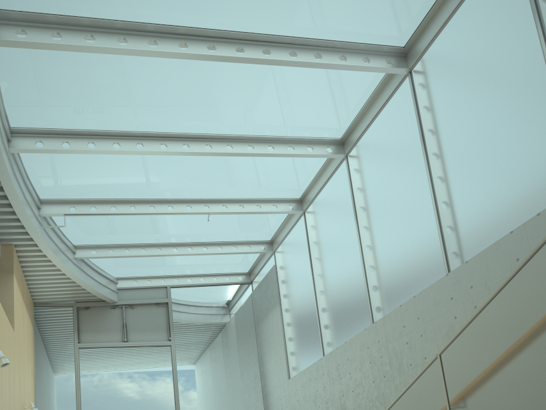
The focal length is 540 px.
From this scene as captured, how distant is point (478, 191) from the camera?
5609mm

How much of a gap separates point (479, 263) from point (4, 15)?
498 cm

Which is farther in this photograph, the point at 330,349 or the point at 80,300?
the point at 80,300

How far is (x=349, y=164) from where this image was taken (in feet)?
27.4

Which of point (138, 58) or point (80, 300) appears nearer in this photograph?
point (138, 58)

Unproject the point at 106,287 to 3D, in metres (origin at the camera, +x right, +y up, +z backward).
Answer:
(-3.45, -1.65, -11.22)

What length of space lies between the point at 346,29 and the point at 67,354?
26.0 feet

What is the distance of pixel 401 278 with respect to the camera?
672 cm

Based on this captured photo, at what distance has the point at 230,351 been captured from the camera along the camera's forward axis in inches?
461

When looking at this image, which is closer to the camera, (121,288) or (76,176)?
(76,176)

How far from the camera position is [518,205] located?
5077 mm

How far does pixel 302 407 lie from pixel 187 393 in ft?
9.66

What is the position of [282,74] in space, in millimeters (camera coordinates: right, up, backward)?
(102, 1439, -7061)

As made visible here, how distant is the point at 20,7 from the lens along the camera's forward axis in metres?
5.59

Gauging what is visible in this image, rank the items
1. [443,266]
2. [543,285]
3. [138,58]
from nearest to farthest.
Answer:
[543,285] < [443,266] < [138,58]

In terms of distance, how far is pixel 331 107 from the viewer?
25.6 ft

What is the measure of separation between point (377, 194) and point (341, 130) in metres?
1.25

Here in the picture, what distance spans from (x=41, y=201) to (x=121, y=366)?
4056mm

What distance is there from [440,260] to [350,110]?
273 cm

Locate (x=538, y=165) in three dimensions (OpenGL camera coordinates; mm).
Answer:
(2239, 306, -4946)

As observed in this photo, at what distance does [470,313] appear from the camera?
17.7 feet

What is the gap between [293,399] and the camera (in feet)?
31.7

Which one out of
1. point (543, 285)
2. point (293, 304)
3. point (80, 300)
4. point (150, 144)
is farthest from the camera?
point (80, 300)
